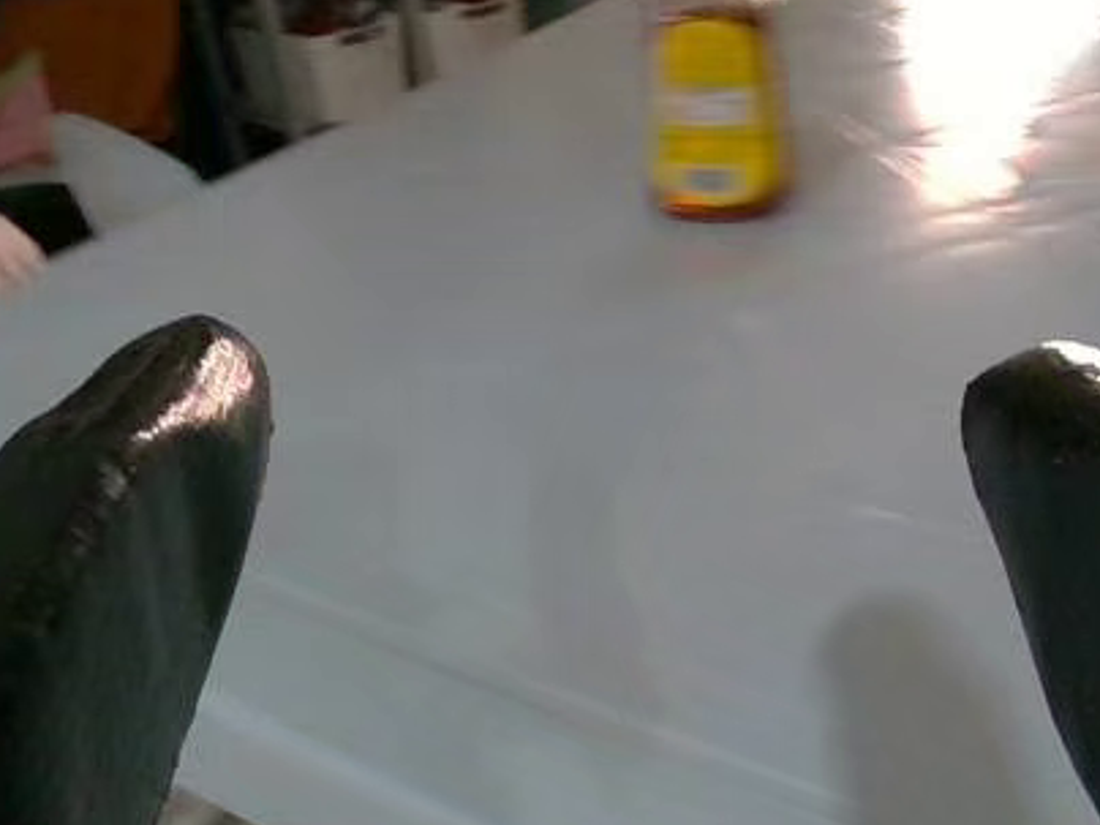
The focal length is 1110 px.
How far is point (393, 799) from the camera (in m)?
0.216
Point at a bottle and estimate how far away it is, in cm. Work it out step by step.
Position in the image: (720, 167)
Edge pixels: (662, 6), (780, 6)
Span in the image = 780 - 662 = 118 px
Physical span: about 4.5 cm
Depth = focal length * physical span / span in the image = 1110 * 4.5 / 118 = 42.3 cm
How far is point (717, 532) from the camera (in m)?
0.265
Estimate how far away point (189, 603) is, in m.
0.085
